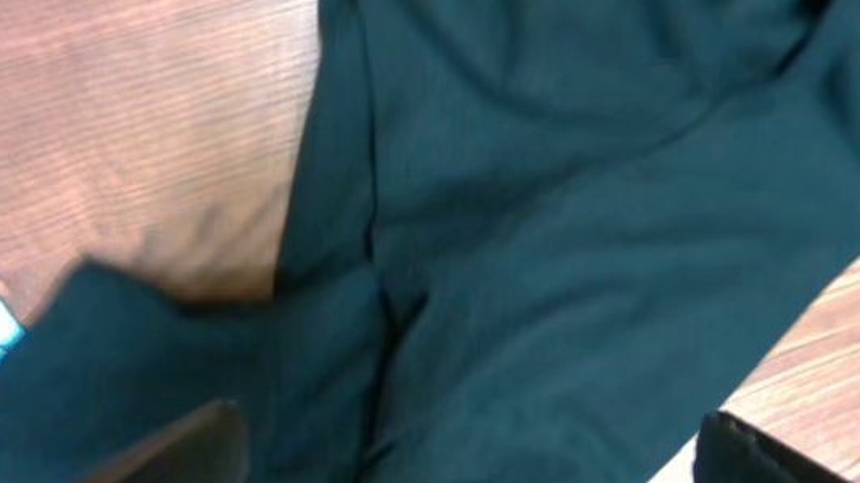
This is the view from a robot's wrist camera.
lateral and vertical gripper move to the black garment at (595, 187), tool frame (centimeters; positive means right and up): (6.4, -2.2)
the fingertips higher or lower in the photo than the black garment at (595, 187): lower
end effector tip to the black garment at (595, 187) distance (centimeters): 20.2
